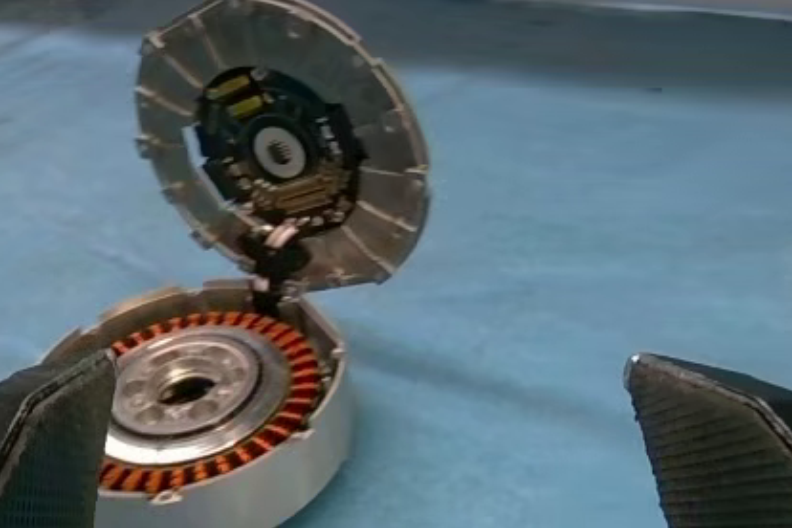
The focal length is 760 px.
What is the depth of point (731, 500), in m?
0.080
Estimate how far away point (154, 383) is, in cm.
22.2
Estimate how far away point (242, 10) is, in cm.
18.3
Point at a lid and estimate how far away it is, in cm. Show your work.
Position in the image: (280, 138)
Endpoints: (200, 6), (366, 280)
Apparent size = √((366 - 200)² + (280 - 6)²) = 320 px
Physical size ≈ 9.0 cm
Distance = focal length × physical size / apparent size = 760 × 9.0 / 320 = 21.4 cm
